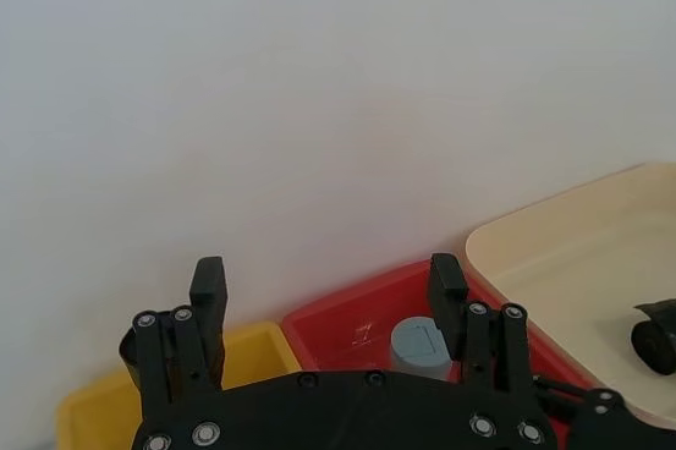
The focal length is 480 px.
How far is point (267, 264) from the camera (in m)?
0.42
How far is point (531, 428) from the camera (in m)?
0.10
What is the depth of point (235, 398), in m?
0.11
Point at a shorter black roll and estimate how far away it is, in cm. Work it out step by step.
Location: (672, 336)
Endpoints: (672, 298), (672, 373)
Apparent span = 373 - 298 = 75 px
Physical span ≈ 7.2 cm
Depth = focal length * physical span / apparent span = 480 * 7.2 / 75 = 46.1 cm
